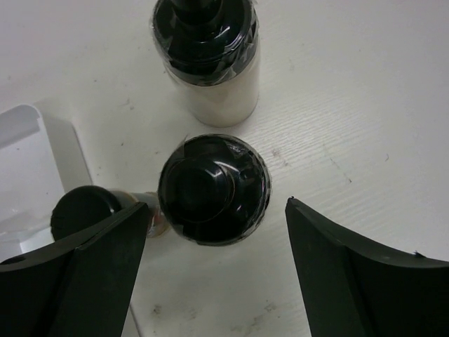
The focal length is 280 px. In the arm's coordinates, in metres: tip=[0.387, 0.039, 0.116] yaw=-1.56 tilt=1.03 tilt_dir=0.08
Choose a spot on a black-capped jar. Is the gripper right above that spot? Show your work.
Black-capped jar: at (214, 190)
Going straight down, the gripper lands at: (216, 206)
Error right in the image ≈ 0.006 m
Error up in the image ≈ 0.004 m
Image right, in the arm's axes = (cos(yaw), sin(yaw)) = (cos(-1.56), sin(-1.56)) = (0.011, -1.000)
Image up, in the arm's axes = (-sin(yaw), cos(yaw)) = (1.000, 0.011)
Move = error right × image right + error up × image up = 0.006 × (0.011, -1.000) + 0.004 × (1.000, 0.011) = (0.004, -0.006) m
Goal = tip + move = (0.387, 0.039) + (0.004, -0.006) = (0.391, 0.033) m
Distance to move = √(0.004² + (-0.006)²) = 0.007 m
Lined up (within 0.02 m)? 0.007 < 0.02, so yes
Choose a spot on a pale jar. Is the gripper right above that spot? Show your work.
Pale jar: at (214, 70)
Going straight down, the gripper lands at: (216, 206)
Error right in the image ≈ 0.001 m
Error up in the image ≈ 0.074 m
Image right, in the arm's axes = (cos(yaw), sin(yaw)) = (cos(-1.56), sin(-1.56)) = (0.011, -1.000)
Image up, in the arm's axes = (-sin(yaw), cos(yaw)) = (1.000, 0.011)
Move = error right × image right + error up × image up = 0.001 × (0.011, -1.000) + 0.074 × (1.000, 0.011) = (0.074, 0.000) m
Goal = tip + move = (0.387, 0.039) + (0.074, 0.000) = (0.461, 0.039) m
Distance to move = √(0.074² + 0.000²) = 0.074 m
Lined up (within 0.02 m)? 0.074 ≥ 0.02, so no
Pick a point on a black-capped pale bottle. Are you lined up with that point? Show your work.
Black-capped pale bottle: at (211, 57)
Going straight down, the gripper lands at: (216, 206)
Error right in the image ≈ 0.001 m
Error up in the image ≈ 0.078 m
Image right, in the arm's axes = (cos(yaw), sin(yaw)) = (cos(-1.56), sin(-1.56)) = (0.011, -1.000)
Image up, in the arm's axes = (-sin(yaw), cos(yaw)) = (1.000, 0.011)
Move = error right × image right + error up × image up = 0.001 × (0.011, -1.000) + 0.078 × (1.000, 0.011) = (0.078, 0.000) m
Goal = tip + move = (0.387, 0.039) + (0.078, 0.000) = (0.465, 0.039) m
Distance to move = √(0.078² + 0.000²) = 0.078 m
Lined up (within 0.02 m)? 0.078 ≥ 0.02, so no
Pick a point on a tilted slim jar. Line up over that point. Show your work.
Tilted slim jar: at (85, 211)
Going straight down, the gripper lands at: (216, 206)
Error right in the image ≈ -0.069 m
Error up in the image ≈ -0.002 m
Image right, in the arm's axes = (cos(yaw), sin(yaw)) = (cos(-1.56), sin(-1.56)) = (0.011, -1.000)
Image up, in the arm's axes = (-sin(yaw), cos(yaw)) = (1.000, 0.011)
Move = error right × image right + error up × image up = -0.069 × (0.011, -1.000) + (-0.002) × (1.000, 0.011) = (-0.003, 0.069) m
Goal = tip + move = (0.387, 0.039) + (-0.003, 0.069) = (0.384, 0.108) m
Distance to move = √((-0.003)² + 0.069²) = 0.069 m
Already lined up (within 0.02 m)? 0.069 ≥ 0.02, so no
